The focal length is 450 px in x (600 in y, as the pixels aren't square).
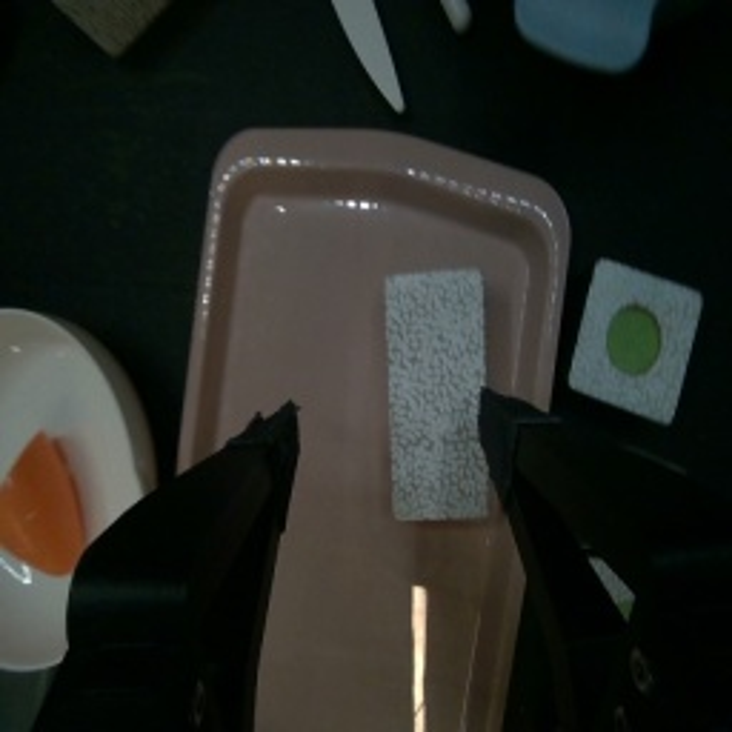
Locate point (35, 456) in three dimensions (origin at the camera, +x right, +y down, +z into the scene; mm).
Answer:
(-193, 39, 260)

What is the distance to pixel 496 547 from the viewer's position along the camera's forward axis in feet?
0.688

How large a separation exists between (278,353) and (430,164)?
0.101m

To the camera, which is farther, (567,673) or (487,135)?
(487,135)

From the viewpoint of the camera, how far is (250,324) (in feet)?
0.763

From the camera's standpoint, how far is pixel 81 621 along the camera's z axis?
0.229ft

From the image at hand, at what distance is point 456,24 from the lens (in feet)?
0.662

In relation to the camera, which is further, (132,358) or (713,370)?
(132,358)

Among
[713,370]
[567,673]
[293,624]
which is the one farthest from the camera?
[293,624]

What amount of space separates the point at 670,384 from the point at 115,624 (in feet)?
0.629

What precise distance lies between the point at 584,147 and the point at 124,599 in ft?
0.695

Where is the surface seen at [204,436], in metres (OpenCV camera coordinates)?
(-0.083, 0.027, 0.232)

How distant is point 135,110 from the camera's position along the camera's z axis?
0.246m

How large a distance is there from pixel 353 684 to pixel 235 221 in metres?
0.186

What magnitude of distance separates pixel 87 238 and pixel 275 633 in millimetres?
197

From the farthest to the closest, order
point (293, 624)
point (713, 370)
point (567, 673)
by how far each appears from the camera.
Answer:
point (293, 624), point (713, 370), point (567, 673)

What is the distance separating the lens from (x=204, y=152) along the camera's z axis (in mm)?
237

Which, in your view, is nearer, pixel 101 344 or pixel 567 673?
pixel 567 673

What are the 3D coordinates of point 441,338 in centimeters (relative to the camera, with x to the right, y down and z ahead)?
(3.2, -0.9, 19.1)

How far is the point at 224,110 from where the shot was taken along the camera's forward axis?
234 mm

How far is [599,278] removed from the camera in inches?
7.02

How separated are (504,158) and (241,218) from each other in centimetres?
13.0

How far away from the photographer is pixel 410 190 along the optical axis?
20.8cm
